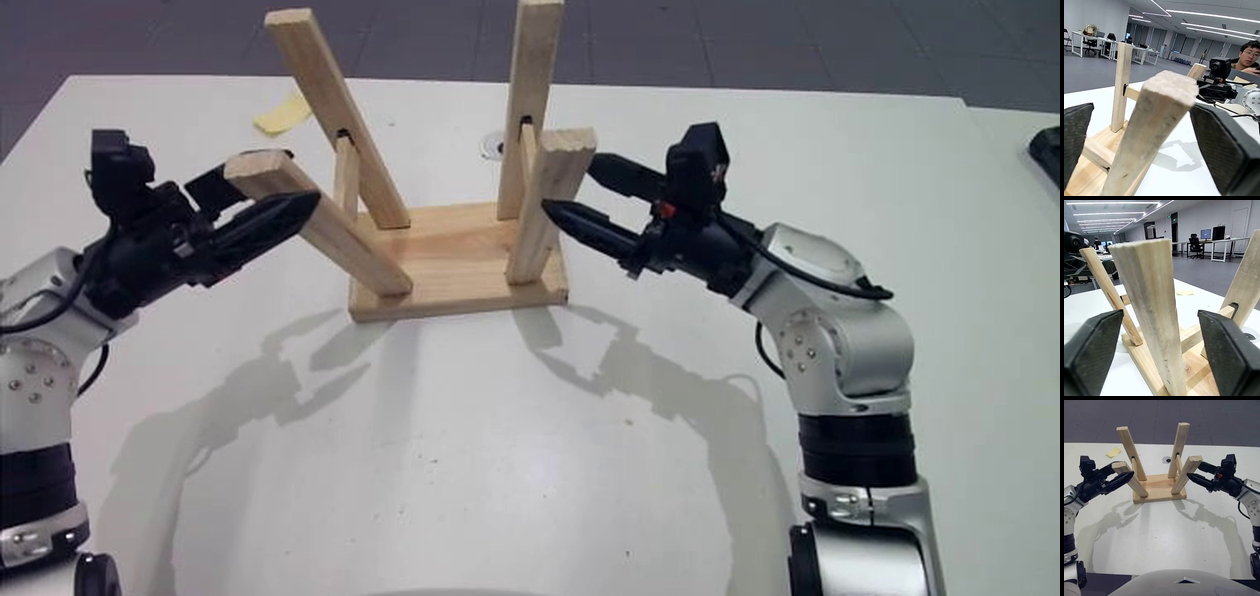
1. Nearer to camera: pixel (1070, 148), or pixel (1114, 189)? Answer in a sentence.
In the depth comparison of pixel (1070, 148) and pixel (1114, 189), the closer one is pixel (1070, 148).
2. Let me check the distance from pixel (1106, 163) to the crossbar at (1133, 93). Answer in a sentence.
The crossbar at (1133, 93) lies at a distance from pixel (1106, 163) of about 5.6 inches.
3. depth of the crossbar at (1133, 93)
Answer in a sentence.
Measured from the camera, the crossbar at (1133, 93) is 10.2 inches away.
